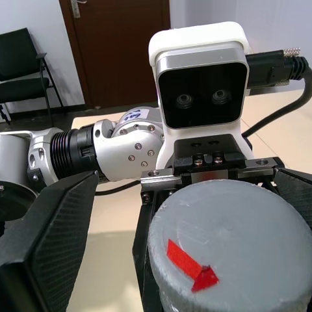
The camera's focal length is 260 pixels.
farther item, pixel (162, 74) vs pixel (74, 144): pixel (74, 144)
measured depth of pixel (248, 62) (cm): 12.8
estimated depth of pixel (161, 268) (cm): 6.7
